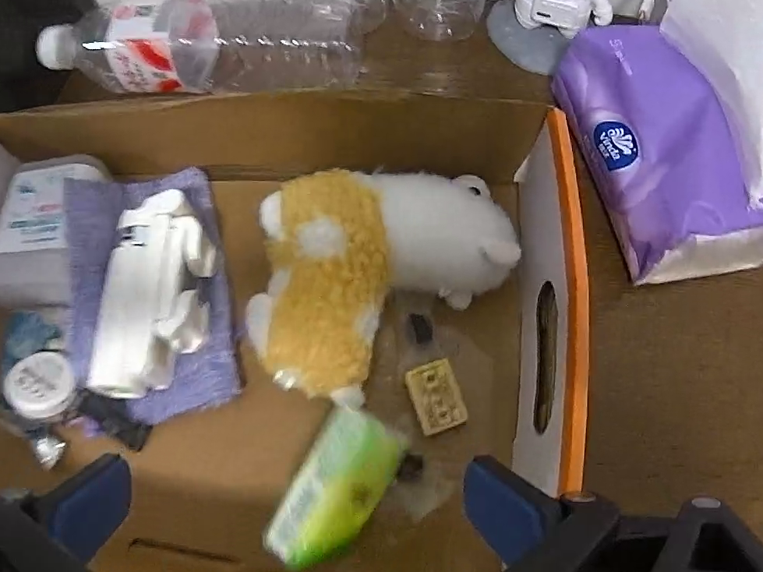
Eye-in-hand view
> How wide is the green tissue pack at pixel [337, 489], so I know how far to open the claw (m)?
0.039 m or so.
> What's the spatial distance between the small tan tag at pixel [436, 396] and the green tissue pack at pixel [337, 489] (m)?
It comes to 0.065 m.
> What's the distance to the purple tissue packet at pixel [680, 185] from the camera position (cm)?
22.4 cm from the camera.
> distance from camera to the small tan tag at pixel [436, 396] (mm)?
The camera is 262 mm from the small tan tag at pixel [436, 396].
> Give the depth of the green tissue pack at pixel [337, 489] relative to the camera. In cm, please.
Its depth is about 23.6 cm.
